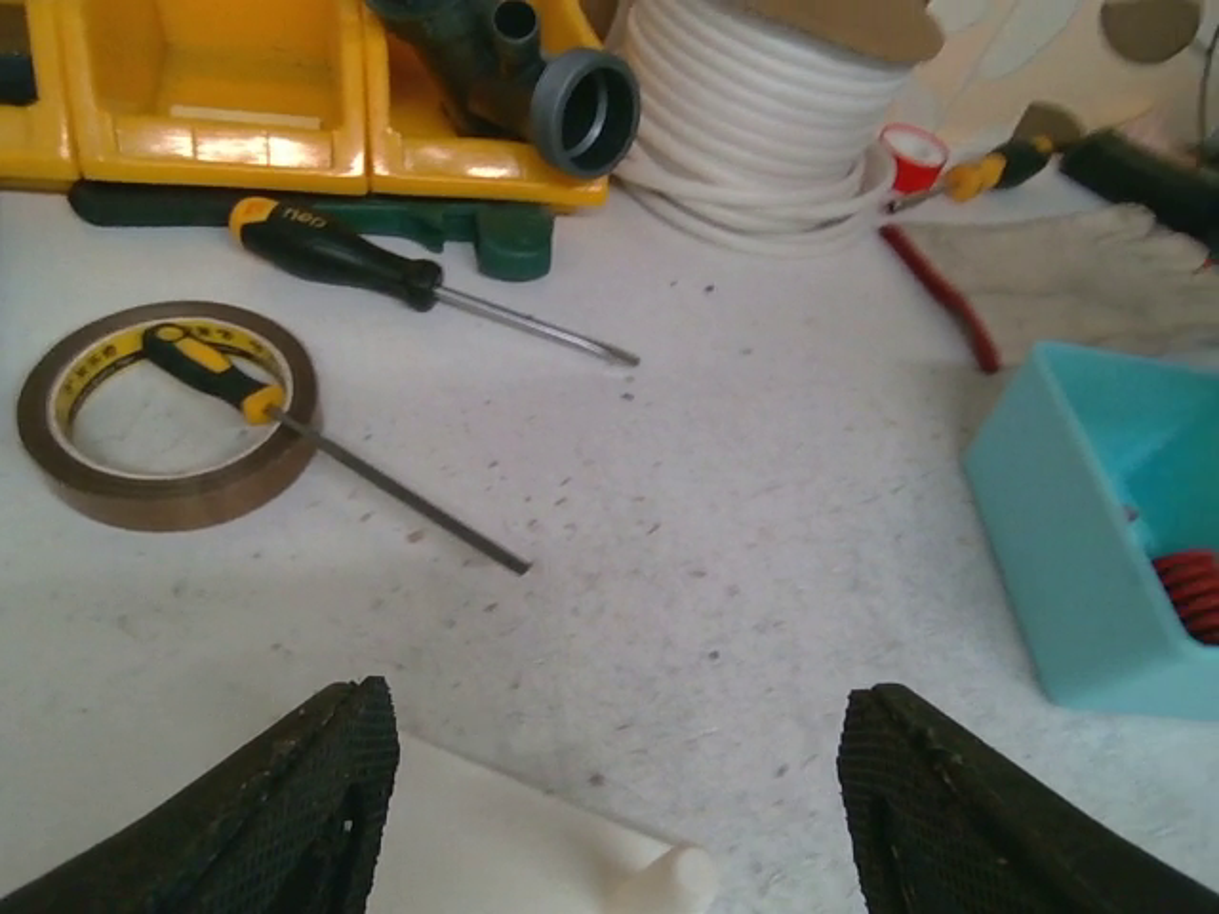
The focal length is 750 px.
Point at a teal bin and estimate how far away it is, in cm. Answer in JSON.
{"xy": [1059, 499], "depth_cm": 28.7}
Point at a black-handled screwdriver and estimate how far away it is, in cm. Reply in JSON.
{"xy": [172, 347], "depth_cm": 28.0}
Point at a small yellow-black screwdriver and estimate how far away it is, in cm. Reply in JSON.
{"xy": [1018, 160], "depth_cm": 54.4}
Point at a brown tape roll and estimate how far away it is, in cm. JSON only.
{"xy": [221, 494], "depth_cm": 25.5}
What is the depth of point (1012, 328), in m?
0.421
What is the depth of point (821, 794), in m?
0.251
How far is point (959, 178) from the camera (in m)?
0.513
